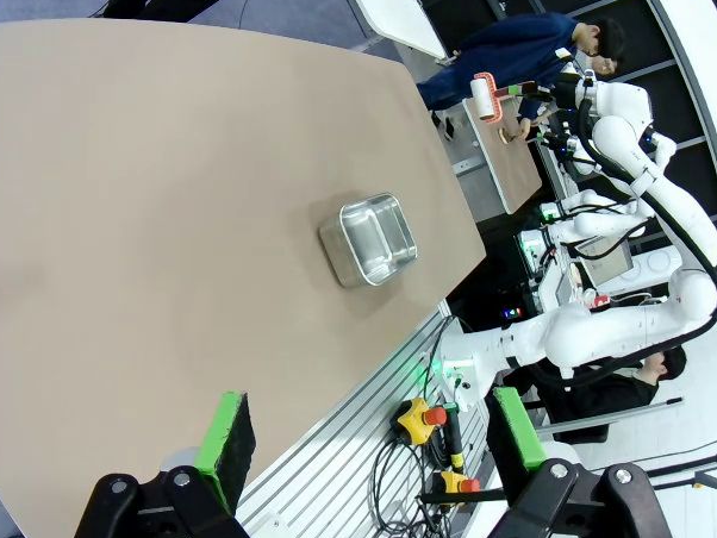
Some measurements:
Which is nearer in depth, the spot at pixel x=521, y=269 or the spot at pixel x=255, y=135?
(A) the spot at pixel x=255, y=135 (B) the spot at pixel x=521, y=269

(A)

Which is nearer in depth, the spot at pixel x=50, y=246 or the spot at pixel x=434, y=427?
(A) the spot at pixel x=434, y=427 (B) the spot at pixel x=50, y=246

(B)

Which is nearer in depth, the spot at pixel x=572, y=236 or the spot at pixel x=407, y=98?
(A) the spot at pixel x=572, y=236 (B) the spot at pixel x=407, y=98

(B)

What distance is there between the spot at pixel x=50, y=246 and the spot at pixel x=521, y=269?
(A) 1239 mm (B) 2068 mm (C) 743 mm

(B)

What's the distance to the spot at pixel x=88, y=377 from the camera position?
(A) 332 mm (B) 158 mm (C) 1456 mm (D) 695 mm

(A)

